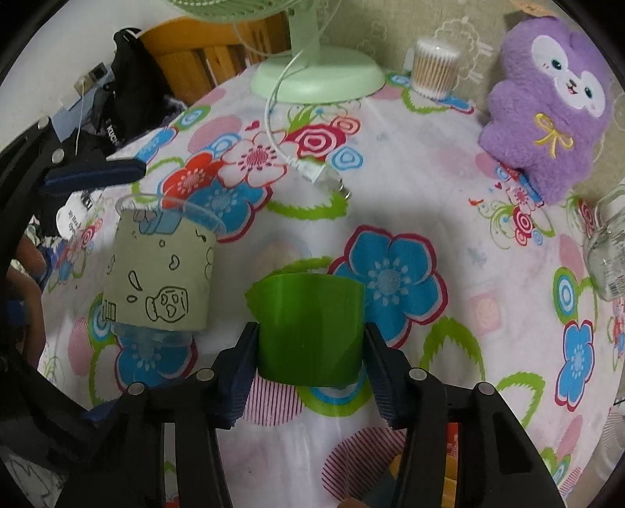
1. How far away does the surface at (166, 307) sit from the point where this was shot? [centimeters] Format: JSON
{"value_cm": 10.1}
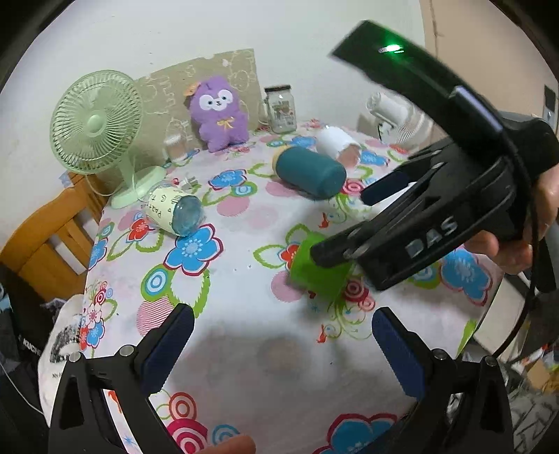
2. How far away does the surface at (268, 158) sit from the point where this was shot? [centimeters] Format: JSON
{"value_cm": 43.3}
